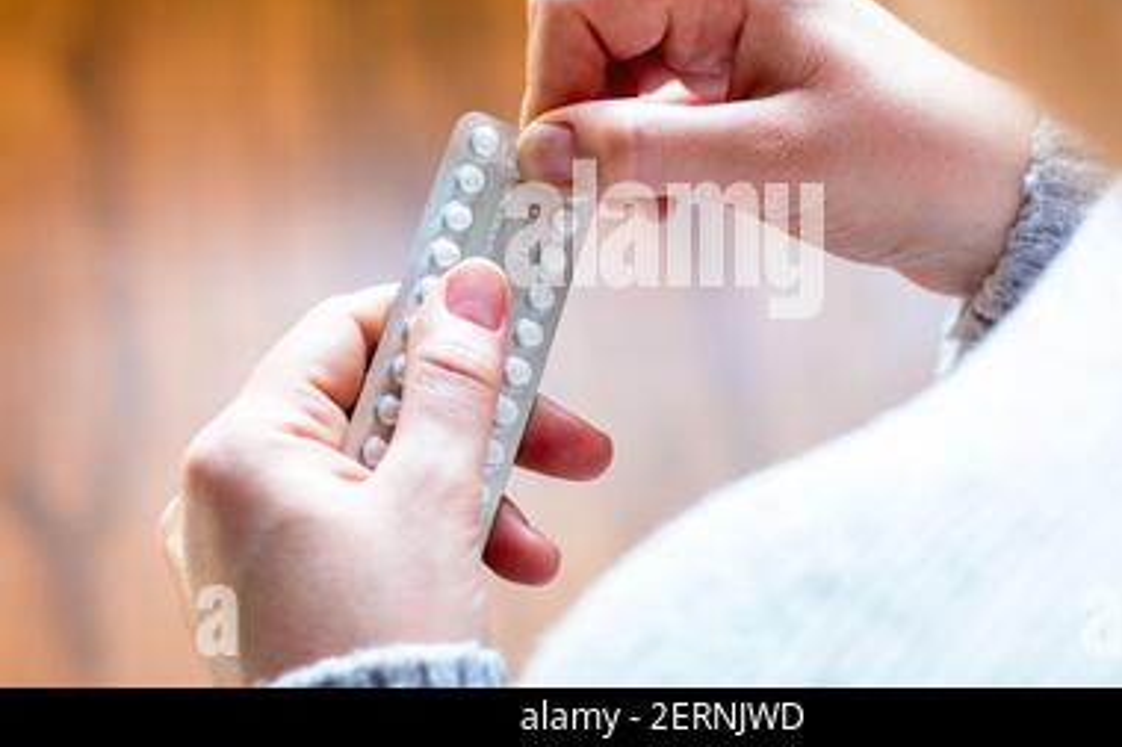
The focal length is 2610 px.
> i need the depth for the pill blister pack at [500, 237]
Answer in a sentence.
The pill blister pack at [500, 237] lies at roughly 574 millimetres from the camera.
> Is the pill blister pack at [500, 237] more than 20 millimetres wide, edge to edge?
yep
